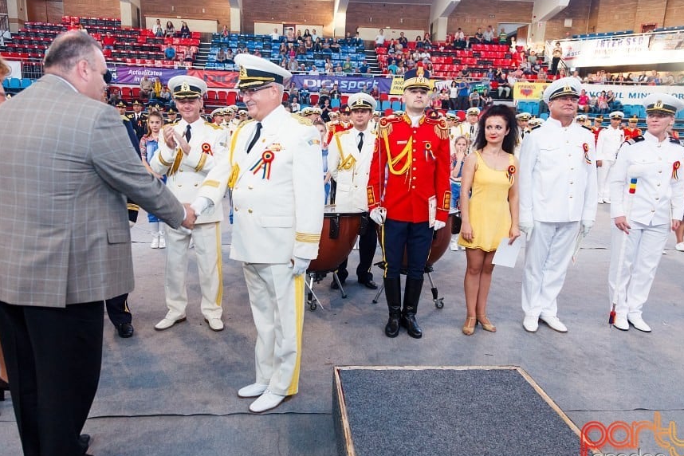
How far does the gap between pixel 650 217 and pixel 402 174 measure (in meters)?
2.08

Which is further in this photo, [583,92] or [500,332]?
[583,92]

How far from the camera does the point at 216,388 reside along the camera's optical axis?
9.38ft

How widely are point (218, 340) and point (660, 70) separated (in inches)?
974

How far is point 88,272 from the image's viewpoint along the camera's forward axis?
179 centimetres

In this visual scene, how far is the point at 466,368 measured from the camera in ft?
8.76

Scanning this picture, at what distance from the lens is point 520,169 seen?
12.6 feet

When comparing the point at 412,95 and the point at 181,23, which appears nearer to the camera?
the point at 412,95

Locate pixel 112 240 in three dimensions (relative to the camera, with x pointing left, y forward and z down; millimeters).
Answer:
(886, 1834, 48)

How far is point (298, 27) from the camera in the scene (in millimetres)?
25188

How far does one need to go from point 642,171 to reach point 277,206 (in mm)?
3134

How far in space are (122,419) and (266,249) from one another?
1187 mm

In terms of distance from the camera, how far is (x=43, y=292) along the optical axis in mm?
1705

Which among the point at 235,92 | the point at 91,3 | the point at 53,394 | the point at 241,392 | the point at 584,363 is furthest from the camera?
the point at 91,3

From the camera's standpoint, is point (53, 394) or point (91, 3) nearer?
point (53, 394)

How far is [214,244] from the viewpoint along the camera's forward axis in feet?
12.2

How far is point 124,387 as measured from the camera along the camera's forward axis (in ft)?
9.27

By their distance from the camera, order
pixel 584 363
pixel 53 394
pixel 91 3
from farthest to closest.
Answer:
pixel 91 3 > pixel 584 363 > pixel 53 394

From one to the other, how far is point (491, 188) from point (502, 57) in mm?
21397

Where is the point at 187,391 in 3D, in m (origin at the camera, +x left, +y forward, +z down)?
(0.91, 2.81, 0.97)

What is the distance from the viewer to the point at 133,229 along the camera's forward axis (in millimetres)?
6914

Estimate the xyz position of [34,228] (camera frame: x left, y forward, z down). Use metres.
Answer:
(1.10, 1.69, 0.00)

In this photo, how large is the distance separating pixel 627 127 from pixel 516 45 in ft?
50.2
